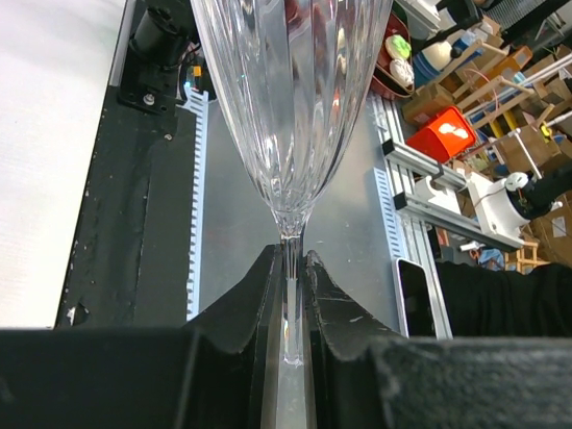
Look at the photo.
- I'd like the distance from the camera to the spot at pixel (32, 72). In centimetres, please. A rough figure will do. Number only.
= 42
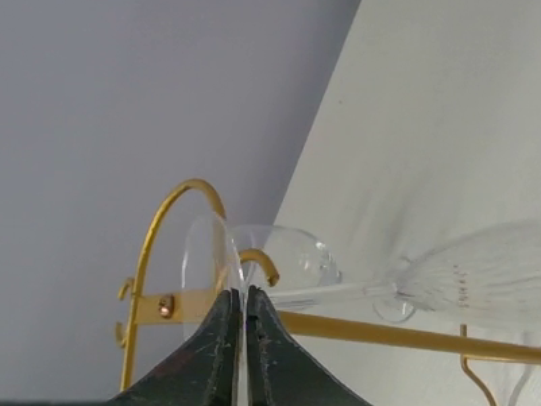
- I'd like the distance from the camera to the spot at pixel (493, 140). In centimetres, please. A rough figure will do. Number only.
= 50
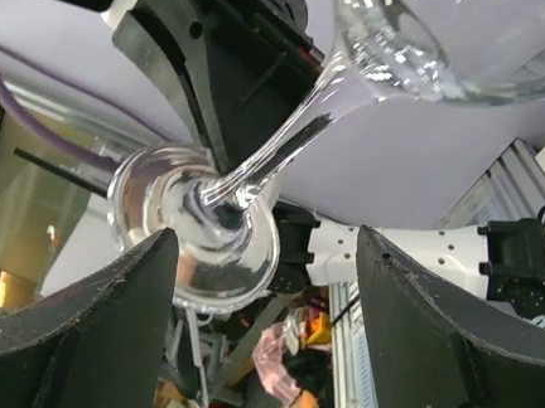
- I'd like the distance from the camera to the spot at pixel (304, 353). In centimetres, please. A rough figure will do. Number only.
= 263
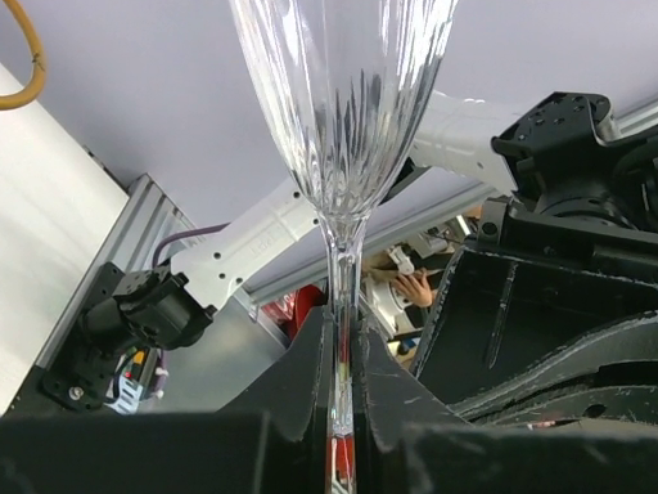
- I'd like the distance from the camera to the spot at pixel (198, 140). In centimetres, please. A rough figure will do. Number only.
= 78
